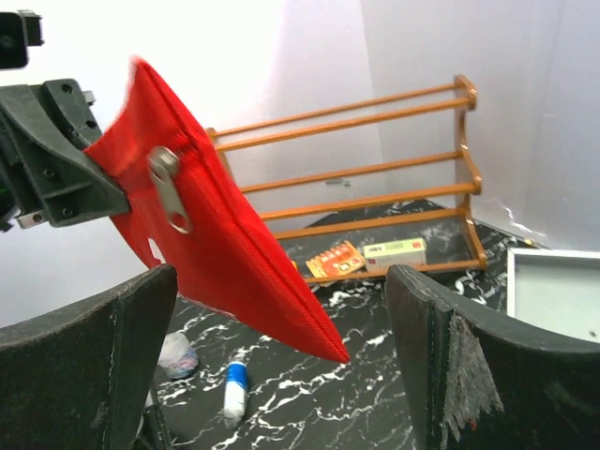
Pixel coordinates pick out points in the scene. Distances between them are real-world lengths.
Distance of pixel (x=361, y=241) relative to pixel (x=533, y=250)? Roughly is fine. Write numbers in words.
Four hundred twenty-seven millimetres.

Distance of pixel (x=156, y=320) relative to pixel (x=364, y=104)? Roughly is fine. Write numbers in words.
Six hundred thirty-three millimetres.

Distance of pixel (x=209, y=25) relative to pixel (x=399, y=272)? Roughly is fine. Write numbers in words.
Seven hundred fourteen millimetres.

So how far away from us is pixel (x=156, y=320) in this picture? Roughly is fine. Write numbers in words.
One hundred twenty-four millimetres.

Between pixel (x=533, y=250) and pixel (x=108, y=184), which is further from where the shot was taken?
Pixel (x=533, y=250).

is pixel (x=209, y=25) closer than 420 millimetres to the camera
(yes/no)
No.

Depth of pixel (x=364, y=104) from the viewer? Roughly is fine. Write numbers in words.
Six hundred seventy-seven millimetres.

